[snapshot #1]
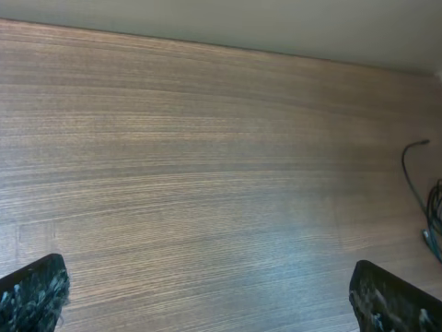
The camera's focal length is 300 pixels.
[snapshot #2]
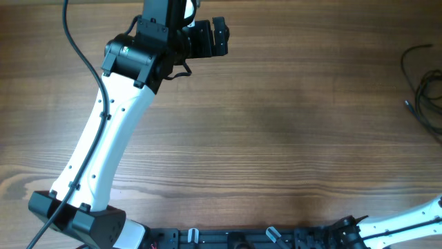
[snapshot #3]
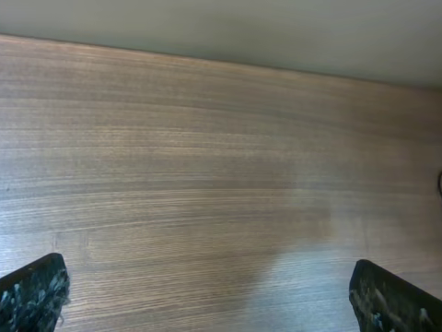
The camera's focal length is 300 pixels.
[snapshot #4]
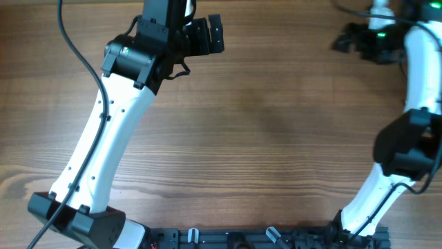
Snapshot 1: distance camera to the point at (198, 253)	41.6 centimetres
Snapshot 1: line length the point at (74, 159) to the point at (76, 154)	0.7 centimetres
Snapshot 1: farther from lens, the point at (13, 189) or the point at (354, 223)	the point at (354, 223)
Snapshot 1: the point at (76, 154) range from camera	38.9 centimetres
